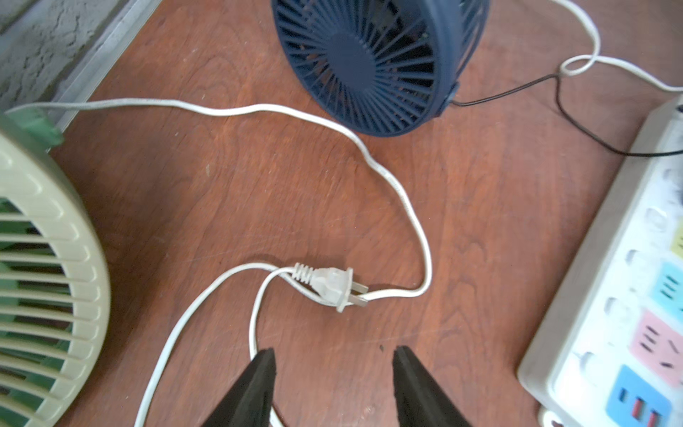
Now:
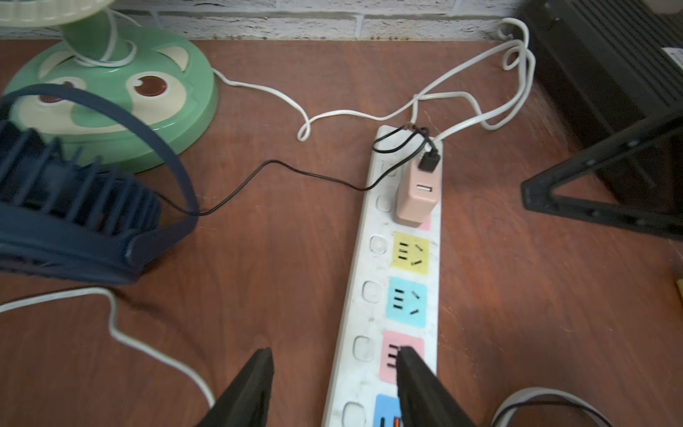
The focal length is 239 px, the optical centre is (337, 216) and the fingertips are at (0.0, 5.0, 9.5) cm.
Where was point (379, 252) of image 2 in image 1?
[656, 228]
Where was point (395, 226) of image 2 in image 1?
[681, 210]
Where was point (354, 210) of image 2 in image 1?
[603, 174]
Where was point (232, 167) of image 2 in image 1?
[479, 74]
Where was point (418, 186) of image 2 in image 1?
out of view
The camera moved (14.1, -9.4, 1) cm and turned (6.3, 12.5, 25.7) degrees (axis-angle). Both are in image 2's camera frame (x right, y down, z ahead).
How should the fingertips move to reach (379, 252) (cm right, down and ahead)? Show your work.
Same point in image 1: (656, 228)
Lens distortion: small
Without the rotation = (656, 228) rotated by (-6.3, -12.5, -25.7) degrees = (526, 149)
Shift in x = 526 - 379 = 147 px
Pixels from centre = 526 - 337 = 189 px
Depth = (focal length × move right - pixels from centre × move ahead) / shift = (239 × 14.1 - 189 × 1) / 147 = (3369.9 - 189) / 147 = 3180.9 / 147 = 21.6 cm
Right of the camera ≈ 3.8 cm
Down from the camera ≈ 3.0 cm
Offset = (right, down, depth) - fingertips = (3.8, 3.0, 21.6) - (0.0, 5.0, 9.5) = (3.8, -2.0, 12.1) cm
Would closing now pinch that exact spot? no
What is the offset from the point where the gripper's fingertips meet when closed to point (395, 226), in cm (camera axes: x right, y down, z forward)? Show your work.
Same point in image 1: (681, 210)
Lens distortion: small
Without the rotation = (681, 210) rotated by (-6.3, -12.5, -25.7) degrees = (532, 130)
Shift in x = 532 - 395 = 137 px
Pixels from centre = 532 - 337 = 195 px
Depth = (focal length × move right - pixels from centre × move ahead) / shift = (239 × 14.1 - 195 × 1) / 137 = (3369.9 - 195) / 137 = 3174.9 / 137 = 23.2 cm
Right of the camera = (x - centre x) × depth / focal length = (395 - 337) × 23.2 / 239 = 5.6 cm
Down from the camera = (y - centre y) × depth / focal length = (226 - 216) × 23.2 / 239 = 1.0 cm
Offset = (right, down, depth) - fingertips = (5.6, 1.0, 23.2) - (0.0, 5.0, 9.5) = (5.6, -4.0, 13.7) cm
Would closing now pinch that exact spot? no
